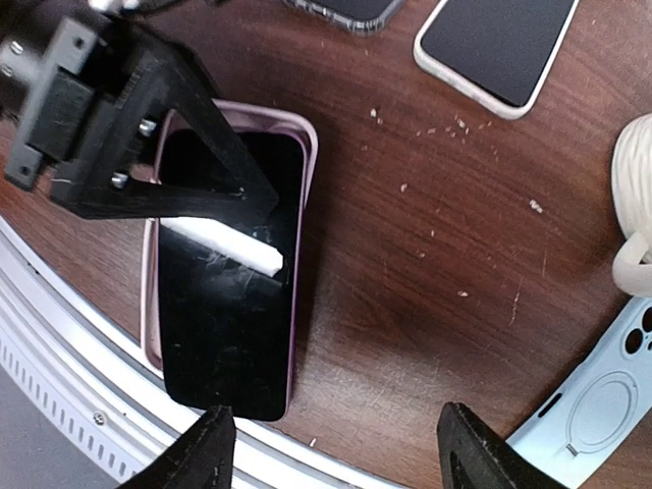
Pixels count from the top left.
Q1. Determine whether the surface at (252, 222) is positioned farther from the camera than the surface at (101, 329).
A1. No.

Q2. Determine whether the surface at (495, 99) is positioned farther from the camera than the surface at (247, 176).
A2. Yes.

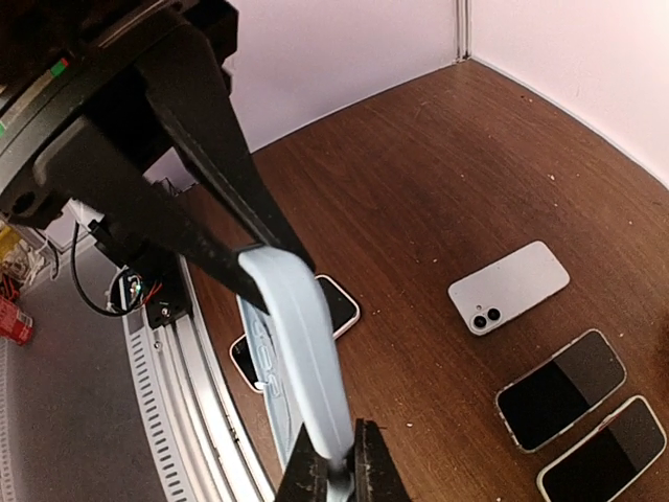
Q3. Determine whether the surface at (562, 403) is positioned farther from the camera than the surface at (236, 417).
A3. No.

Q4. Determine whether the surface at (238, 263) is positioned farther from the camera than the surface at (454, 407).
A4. No.

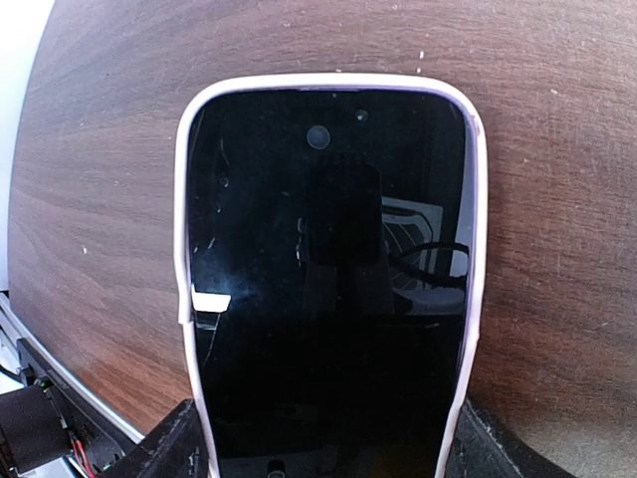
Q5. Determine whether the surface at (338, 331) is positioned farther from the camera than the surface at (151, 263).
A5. No.

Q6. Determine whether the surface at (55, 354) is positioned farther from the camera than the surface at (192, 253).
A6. Yes.

